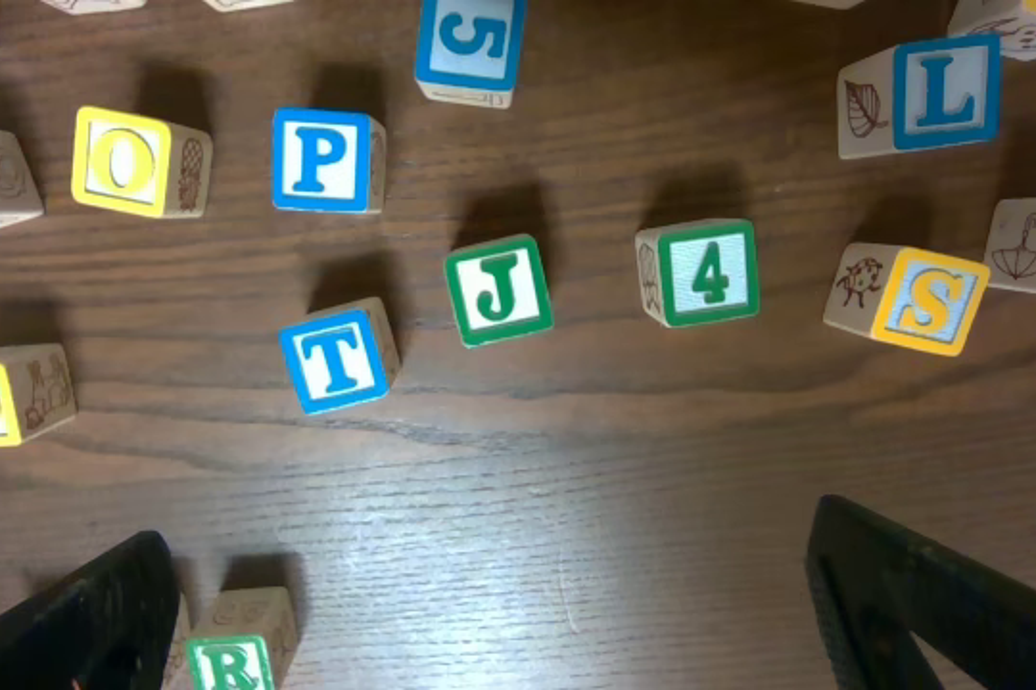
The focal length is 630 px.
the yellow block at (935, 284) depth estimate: 19.1 centimeters.
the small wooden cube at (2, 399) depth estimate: 20.9 centimeters.
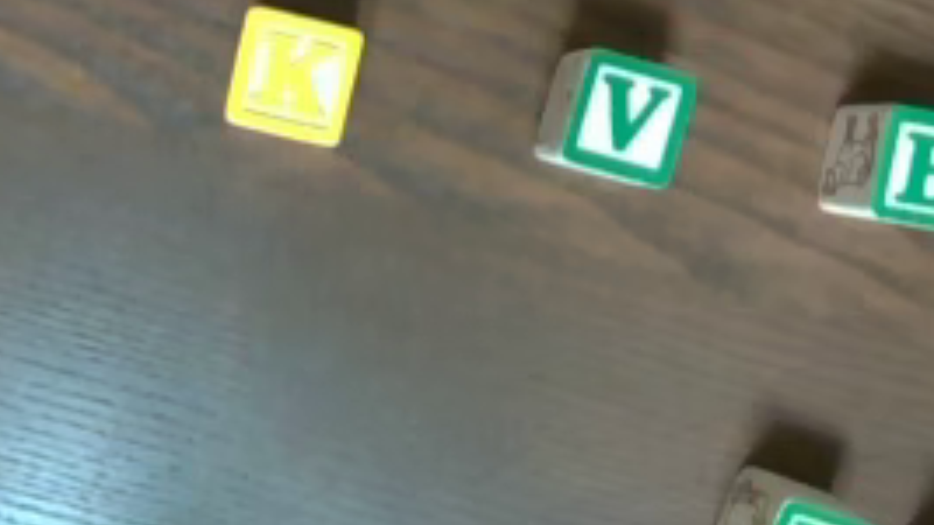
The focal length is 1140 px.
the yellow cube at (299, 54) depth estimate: 28.7 centimeters.
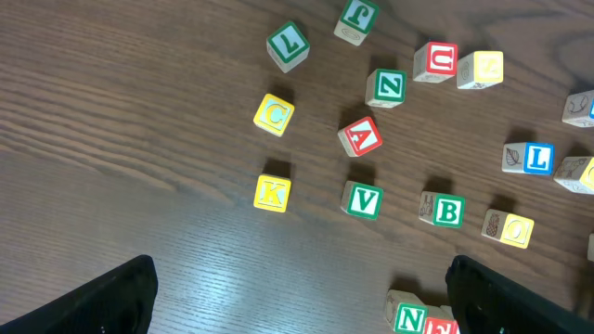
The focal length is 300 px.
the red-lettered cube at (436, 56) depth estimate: 28.6 centimeters.
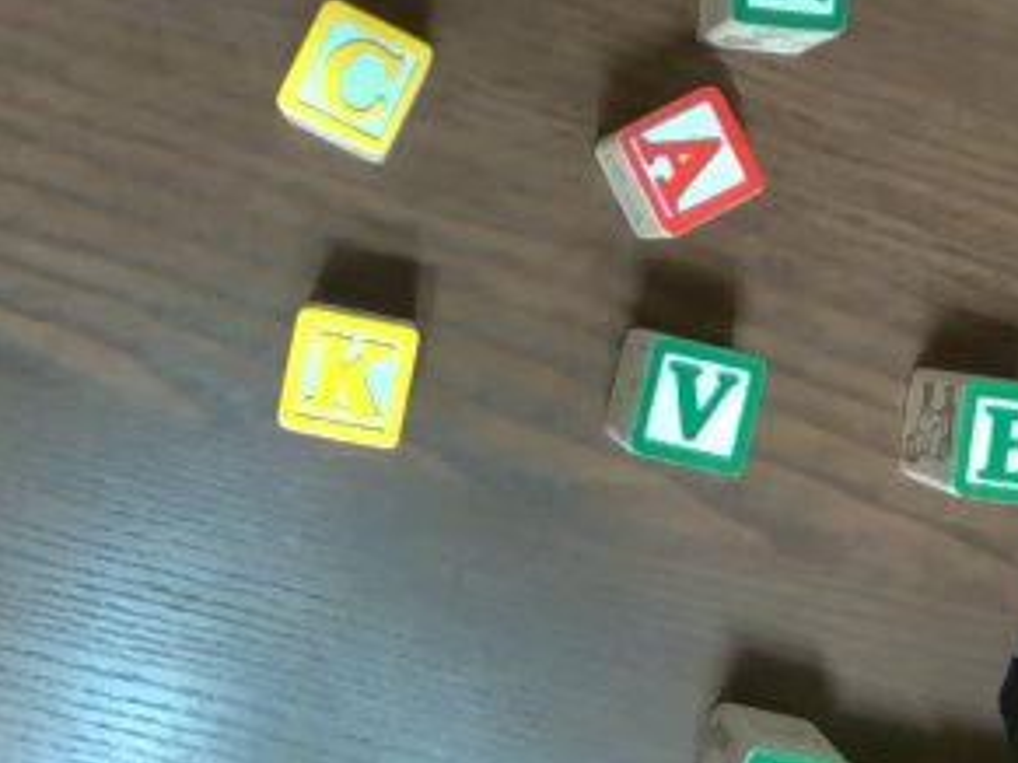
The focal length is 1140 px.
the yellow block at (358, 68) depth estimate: 27.6 centimeters.
